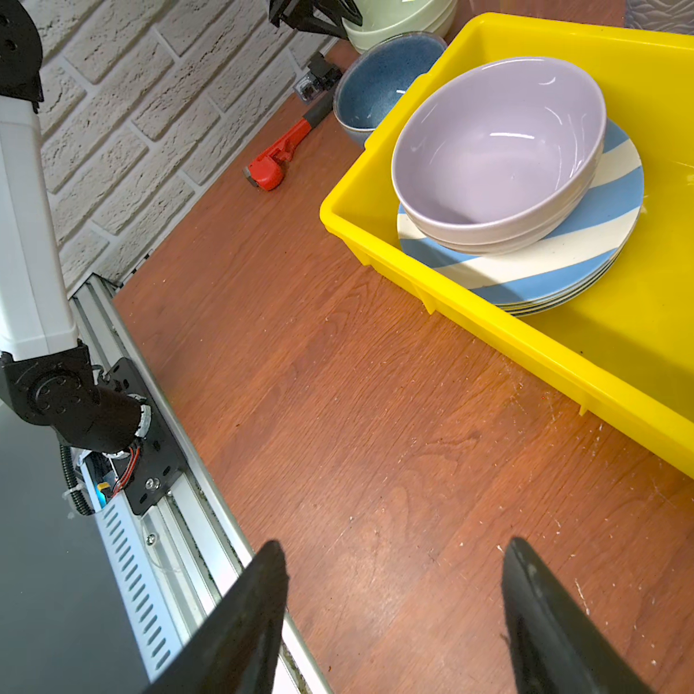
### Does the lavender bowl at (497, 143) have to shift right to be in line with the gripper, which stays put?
nope

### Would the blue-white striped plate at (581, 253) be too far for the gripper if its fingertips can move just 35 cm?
nope

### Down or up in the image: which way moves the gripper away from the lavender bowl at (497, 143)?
down

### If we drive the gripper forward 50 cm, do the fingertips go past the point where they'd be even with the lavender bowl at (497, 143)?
yep

